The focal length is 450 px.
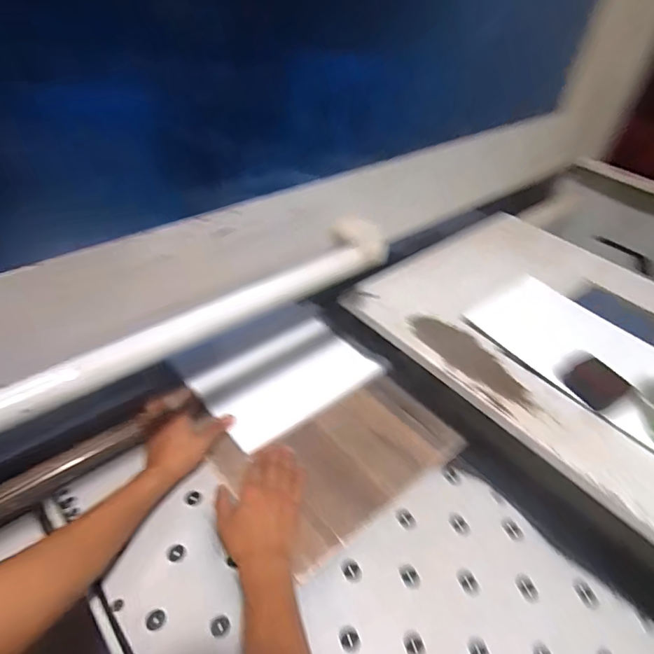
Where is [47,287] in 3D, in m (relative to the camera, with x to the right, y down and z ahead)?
(-0.266, -0.038, 0.428)

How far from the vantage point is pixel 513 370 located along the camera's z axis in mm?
634

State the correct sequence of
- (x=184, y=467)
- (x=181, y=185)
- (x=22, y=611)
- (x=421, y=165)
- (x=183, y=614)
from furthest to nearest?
(x=181, y=185) → (x=421, y=165) → (x=184, y=467) → (x=183, y=614) → (x=22, y=611)

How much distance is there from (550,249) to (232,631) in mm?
869

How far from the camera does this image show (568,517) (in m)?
0.897

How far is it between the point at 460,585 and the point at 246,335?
495 mm

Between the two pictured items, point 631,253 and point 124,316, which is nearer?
point 124,316

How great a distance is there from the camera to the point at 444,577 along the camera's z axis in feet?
1.774

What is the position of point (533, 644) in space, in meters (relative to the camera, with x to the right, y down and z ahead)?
(0.227, 0.348, 0.492)

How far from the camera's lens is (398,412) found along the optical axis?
721 mm

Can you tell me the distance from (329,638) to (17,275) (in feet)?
1.579

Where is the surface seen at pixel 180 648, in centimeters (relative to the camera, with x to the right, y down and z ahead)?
(-15.5, 33.9, 47.4)

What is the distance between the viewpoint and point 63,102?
0.524 meters

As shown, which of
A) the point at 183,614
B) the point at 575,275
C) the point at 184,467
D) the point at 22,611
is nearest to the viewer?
the point at 22,611

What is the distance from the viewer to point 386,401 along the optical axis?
28.81 inches

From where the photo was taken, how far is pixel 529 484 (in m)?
0.943

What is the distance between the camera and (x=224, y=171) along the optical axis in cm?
77.7

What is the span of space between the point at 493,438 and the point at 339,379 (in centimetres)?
43.9

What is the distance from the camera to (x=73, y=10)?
381mm

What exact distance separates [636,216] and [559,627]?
955 millimetres

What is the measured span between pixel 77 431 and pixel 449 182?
71.6 centimetres

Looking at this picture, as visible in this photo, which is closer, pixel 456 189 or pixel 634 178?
pixel 456 189

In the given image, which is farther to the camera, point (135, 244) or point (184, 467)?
point (184, 467)
